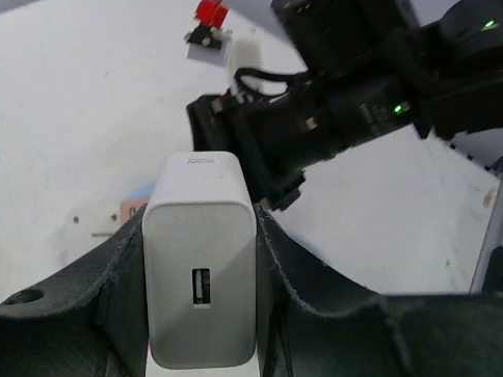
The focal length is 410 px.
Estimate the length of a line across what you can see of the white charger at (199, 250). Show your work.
Real size ~ 7.2 cm
Endpoints: (199, 153), (199, 367)
Size in pixels = 367 - 153 = 214 px
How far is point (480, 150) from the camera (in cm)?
64.1
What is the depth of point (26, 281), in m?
0.35
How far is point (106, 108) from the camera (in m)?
0.50
